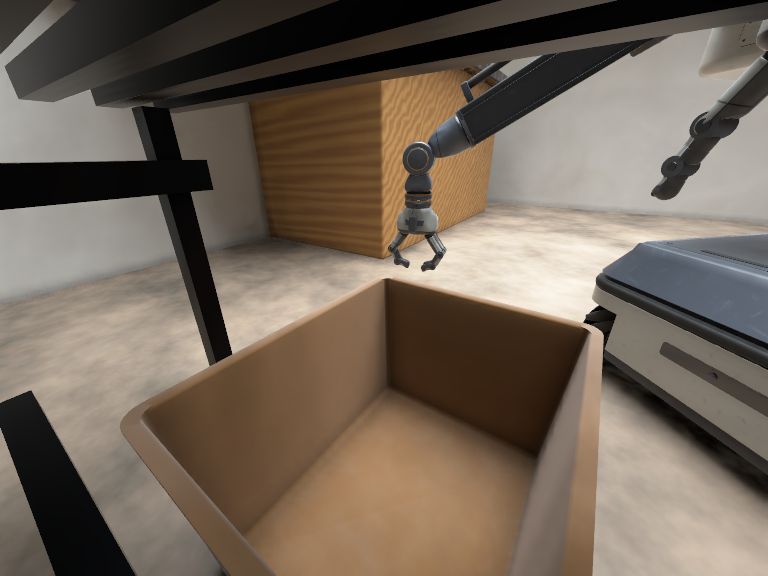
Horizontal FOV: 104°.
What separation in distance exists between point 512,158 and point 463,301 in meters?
2.507

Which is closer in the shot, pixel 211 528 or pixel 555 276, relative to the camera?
pixel 211 528

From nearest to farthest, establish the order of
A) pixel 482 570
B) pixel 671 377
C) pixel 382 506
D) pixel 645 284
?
pixel 482 570 < pixel 382 506 < pixel 671 377 < pixel 645 284

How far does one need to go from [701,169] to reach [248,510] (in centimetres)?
286.2

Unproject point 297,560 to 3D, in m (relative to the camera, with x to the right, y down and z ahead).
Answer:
(-0.093, 0.292, 0.322)

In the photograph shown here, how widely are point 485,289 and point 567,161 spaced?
6.356ft

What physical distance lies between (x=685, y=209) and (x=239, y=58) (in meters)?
2.808

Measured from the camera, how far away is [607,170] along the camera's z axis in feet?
7.103

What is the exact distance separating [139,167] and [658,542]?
744mm

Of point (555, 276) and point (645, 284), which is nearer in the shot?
point (645, 284)

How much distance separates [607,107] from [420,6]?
105.69 inches

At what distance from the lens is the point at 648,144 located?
2.002 m

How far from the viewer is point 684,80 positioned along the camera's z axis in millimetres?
1821

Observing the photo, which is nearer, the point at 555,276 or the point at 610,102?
the point at 555,276

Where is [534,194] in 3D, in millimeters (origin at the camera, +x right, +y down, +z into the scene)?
(1242, -772, 2475)

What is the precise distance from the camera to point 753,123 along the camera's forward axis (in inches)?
68.21

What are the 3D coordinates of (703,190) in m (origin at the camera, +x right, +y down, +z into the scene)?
(2.060, -0.629, 1.934)

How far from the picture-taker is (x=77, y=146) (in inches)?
37.82

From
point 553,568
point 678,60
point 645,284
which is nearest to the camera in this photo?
point 553,568

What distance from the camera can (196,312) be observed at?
48.5cm

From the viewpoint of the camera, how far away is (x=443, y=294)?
440 millimetres

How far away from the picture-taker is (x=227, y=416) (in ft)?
0.980

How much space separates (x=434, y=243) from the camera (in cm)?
66.7
